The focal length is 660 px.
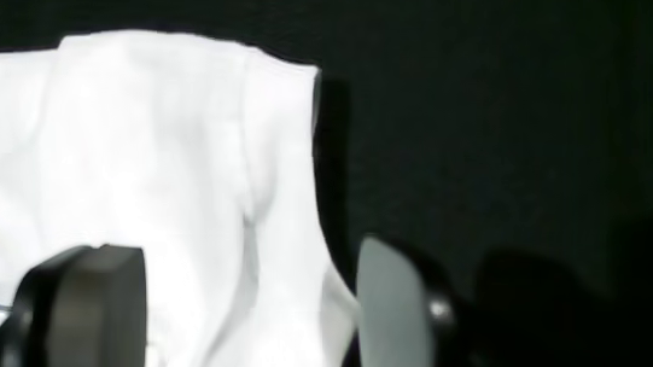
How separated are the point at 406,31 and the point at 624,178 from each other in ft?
0.254

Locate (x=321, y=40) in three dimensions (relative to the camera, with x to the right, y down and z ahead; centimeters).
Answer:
(-0.3, -4.5, 22.5)

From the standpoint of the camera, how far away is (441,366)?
0.076 metres

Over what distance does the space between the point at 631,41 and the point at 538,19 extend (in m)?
0.026

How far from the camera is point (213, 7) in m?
0.236

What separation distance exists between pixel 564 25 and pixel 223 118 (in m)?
0.103

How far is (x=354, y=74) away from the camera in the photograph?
0.219 metres

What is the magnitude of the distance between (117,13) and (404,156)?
11.8cm

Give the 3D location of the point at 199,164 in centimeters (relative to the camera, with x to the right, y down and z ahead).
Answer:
(-3.9, -0.5, 19.9)

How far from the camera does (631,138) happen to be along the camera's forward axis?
0.648ft

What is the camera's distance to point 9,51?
0.250 m

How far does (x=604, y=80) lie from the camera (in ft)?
0.668

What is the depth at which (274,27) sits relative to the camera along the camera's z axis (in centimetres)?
22.9

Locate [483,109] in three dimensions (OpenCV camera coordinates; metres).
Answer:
(0.045, -0.021, 0.208)

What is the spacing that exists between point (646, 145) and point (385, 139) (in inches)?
2.79

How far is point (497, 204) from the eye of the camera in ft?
0.651

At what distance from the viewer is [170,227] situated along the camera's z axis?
0.647ft

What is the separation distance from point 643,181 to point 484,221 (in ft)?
0.139
